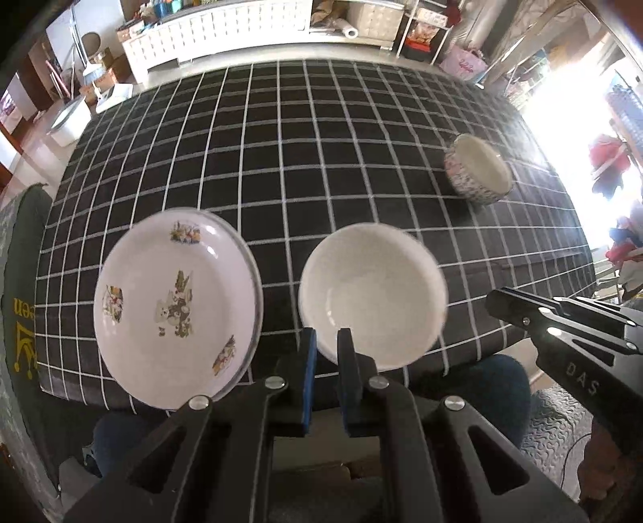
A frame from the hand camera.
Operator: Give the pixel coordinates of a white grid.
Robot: (281, 160)
